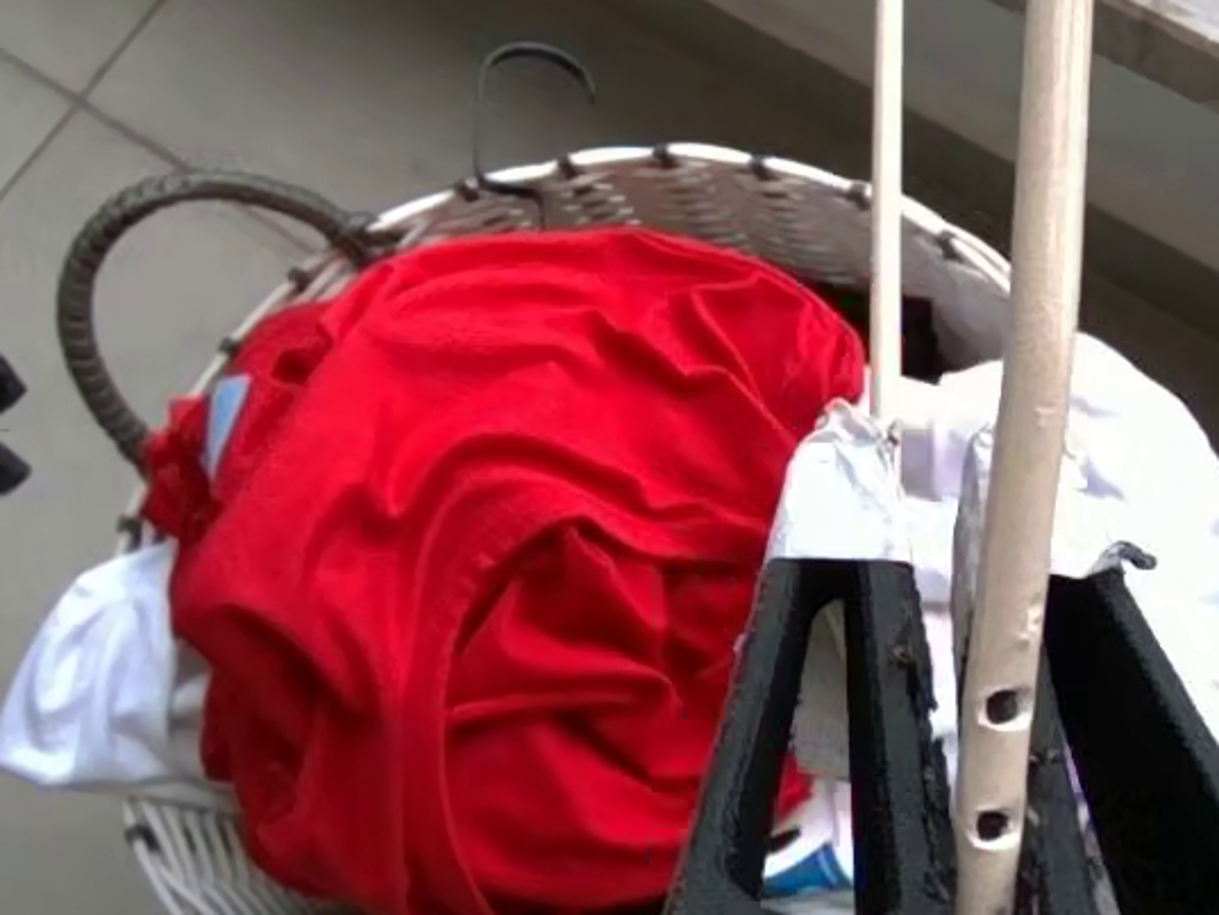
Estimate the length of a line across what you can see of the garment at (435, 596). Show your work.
True span ≈ 22.6 cm
Edges: (320, 895), (576, 232)
Span in the image = √((576 - 320)² + (895 - 232)²) = 711 px
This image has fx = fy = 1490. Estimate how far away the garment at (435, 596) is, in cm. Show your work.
Depth = focal length × true span / span in the image = 1490 × 22.6 / 711 = 47.4 cm
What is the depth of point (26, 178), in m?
1.001
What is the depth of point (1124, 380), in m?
0.471
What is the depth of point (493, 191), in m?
0.563
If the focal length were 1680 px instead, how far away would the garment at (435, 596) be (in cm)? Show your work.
Depth = focal length × true span / span in the image = 1680 × 22.6 / 711 = 53.4 cm
